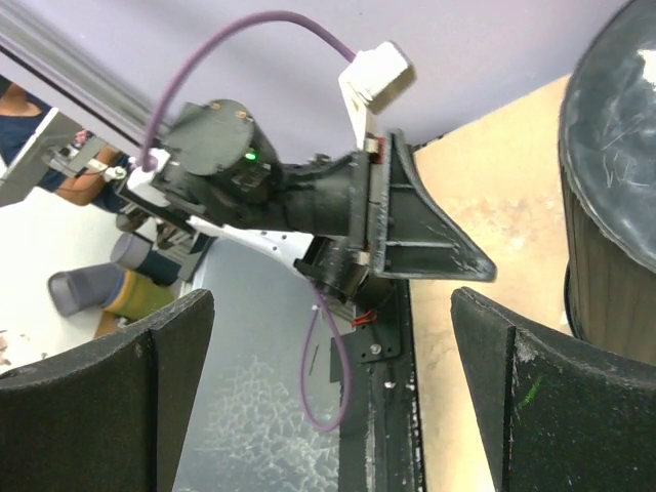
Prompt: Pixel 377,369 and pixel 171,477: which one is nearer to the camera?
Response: pixel 171,477

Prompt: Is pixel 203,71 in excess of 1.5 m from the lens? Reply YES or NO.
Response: NO

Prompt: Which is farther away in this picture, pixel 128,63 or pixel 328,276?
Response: pixel 128,63

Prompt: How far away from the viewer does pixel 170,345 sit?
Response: roughly 0.110 m

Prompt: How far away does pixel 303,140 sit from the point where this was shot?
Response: roughly 0.727 m

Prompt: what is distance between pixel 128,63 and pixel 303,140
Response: roughly 0.298 m

